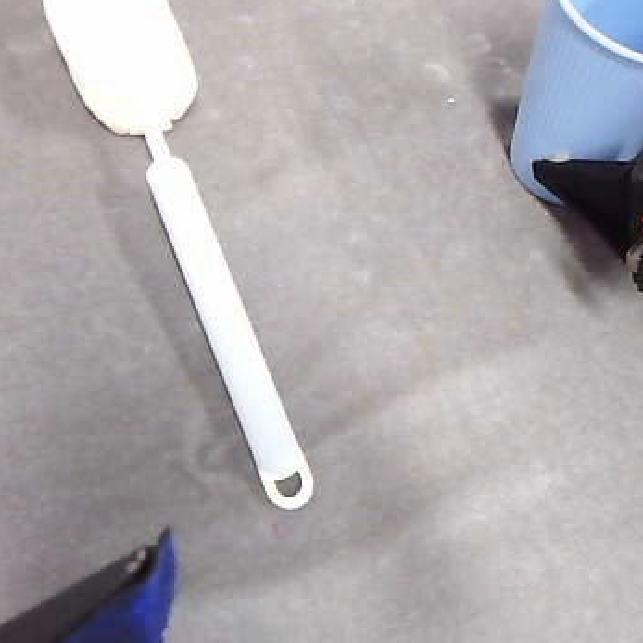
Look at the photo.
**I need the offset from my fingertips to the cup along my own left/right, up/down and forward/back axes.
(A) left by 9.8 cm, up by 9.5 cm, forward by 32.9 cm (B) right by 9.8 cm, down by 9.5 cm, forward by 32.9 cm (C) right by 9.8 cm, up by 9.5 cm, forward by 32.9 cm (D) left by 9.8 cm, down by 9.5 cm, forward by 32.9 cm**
C

